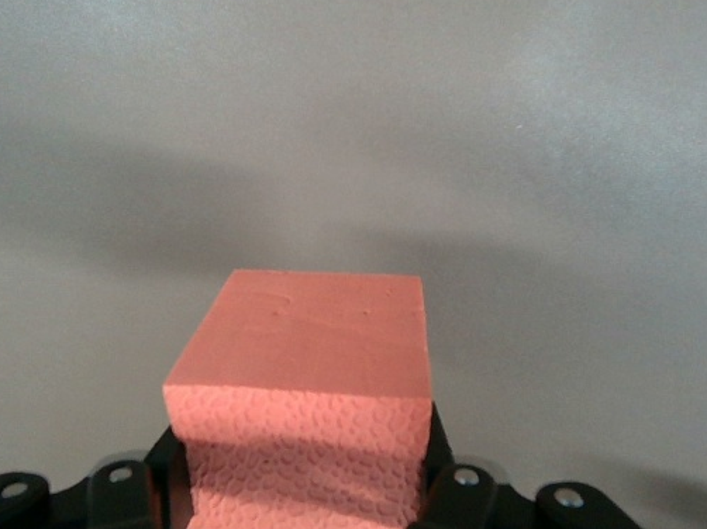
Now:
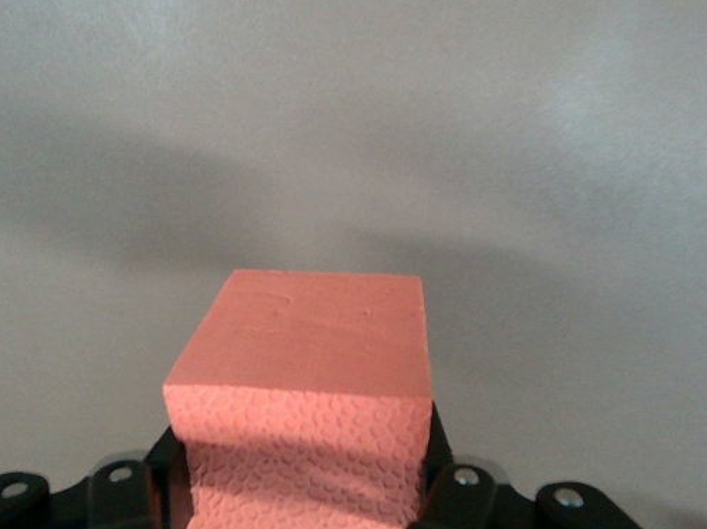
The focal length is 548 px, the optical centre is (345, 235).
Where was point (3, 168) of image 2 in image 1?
out of view
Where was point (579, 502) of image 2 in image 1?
on the gripper
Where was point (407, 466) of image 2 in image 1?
moved
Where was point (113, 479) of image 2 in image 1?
on the gripper
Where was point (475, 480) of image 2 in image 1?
on the gripper
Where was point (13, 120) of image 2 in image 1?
out of view
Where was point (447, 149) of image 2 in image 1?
[414, 110]
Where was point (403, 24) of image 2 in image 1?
out of view
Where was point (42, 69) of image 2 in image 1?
out of view
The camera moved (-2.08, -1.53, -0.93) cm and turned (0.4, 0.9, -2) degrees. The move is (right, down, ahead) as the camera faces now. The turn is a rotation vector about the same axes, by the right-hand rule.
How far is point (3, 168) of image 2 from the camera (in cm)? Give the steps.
Same point in image 1: out of view, so can't triangulate
Depth ≈ 28.6 cm
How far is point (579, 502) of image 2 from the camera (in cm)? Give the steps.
Same point in image 1: it moves with the camera, so can't triangulate
Depth ≈ 10.2 cm
